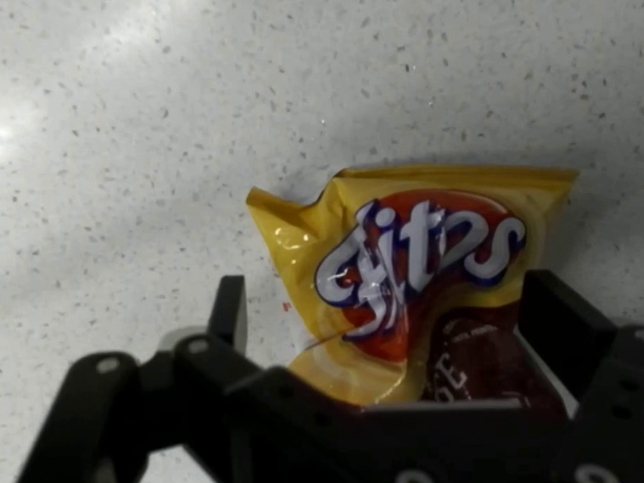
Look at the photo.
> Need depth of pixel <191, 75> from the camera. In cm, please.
19.0 cm
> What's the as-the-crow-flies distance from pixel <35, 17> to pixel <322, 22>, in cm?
10.7 cm
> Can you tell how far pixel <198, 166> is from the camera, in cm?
20.0 cm
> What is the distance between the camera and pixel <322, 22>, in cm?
18.7 cm
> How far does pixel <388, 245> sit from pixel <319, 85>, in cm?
6.8 cm
